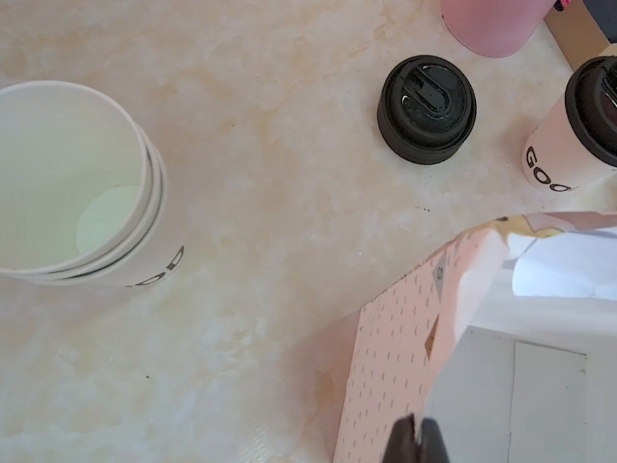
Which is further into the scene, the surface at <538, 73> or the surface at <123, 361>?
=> the surface at <538, 73>
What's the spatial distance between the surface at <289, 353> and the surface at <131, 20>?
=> about 30 centimetres
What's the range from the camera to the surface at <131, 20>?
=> about 41 centimetres
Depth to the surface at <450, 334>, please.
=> about 11 centimetres
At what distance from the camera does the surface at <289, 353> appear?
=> about 35 centimetres
